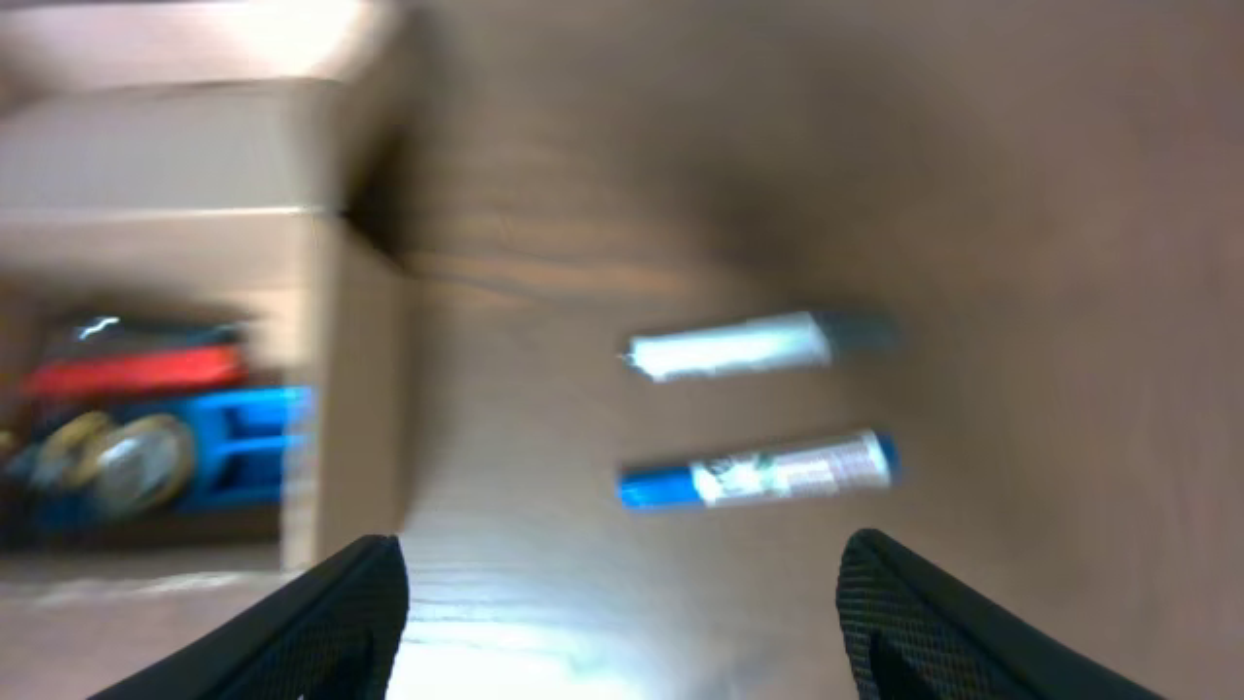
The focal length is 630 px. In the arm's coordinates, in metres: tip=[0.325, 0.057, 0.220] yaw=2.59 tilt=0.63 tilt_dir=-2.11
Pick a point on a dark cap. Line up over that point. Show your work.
Dark cap: at (858, 331)
Spot straight below the gripper: (620, 507)
Gap right in the image ~ 0.125 m
Gap up in the image ~ 0.091 m
Image right, in the arm's axes = (cos(yaw), sin(yaw)) = (cos(2.59), sin(2.59)) = (-0.852, 0.524)
Image up, in the arm's axes = (-sin(yaw), cos(yaw)) = (-0.524, -0.852)
Move = gap right * image right + gap up * image up = 0.125 * (-0.852, 0.524) + 0.091 * (-0.524, -0.852) = (-0.154, -0.012) m
New position = tip + move = (0.325, 0.057) + (-0.154, -0.012) = (0.171, 0.045) m
Length of the move = sqrt((-0.154)**2 + (-0.012)**2) = 0.154 m
Lined up already (within 0.02 m)? 0.154 >= 0.02, so no
